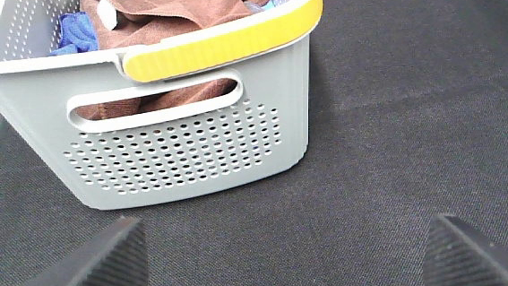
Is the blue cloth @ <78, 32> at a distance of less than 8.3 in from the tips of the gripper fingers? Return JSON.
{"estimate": false}
